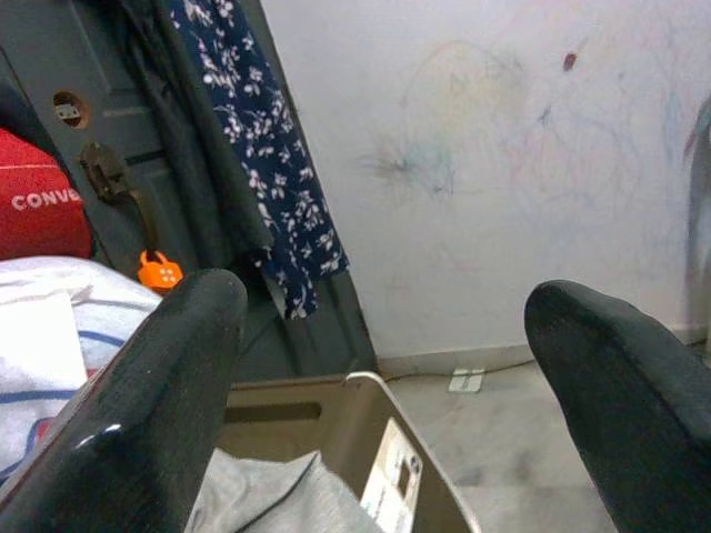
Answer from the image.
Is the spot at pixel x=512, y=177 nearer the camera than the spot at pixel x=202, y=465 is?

No

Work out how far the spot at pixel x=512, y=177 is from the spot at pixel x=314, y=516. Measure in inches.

45.1

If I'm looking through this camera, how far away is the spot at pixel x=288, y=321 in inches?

43.4

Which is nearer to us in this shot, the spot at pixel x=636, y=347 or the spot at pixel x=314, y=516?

spot at pixel x=636, y=347

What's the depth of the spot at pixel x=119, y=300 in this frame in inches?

14.1

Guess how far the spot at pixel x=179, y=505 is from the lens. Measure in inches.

2.8

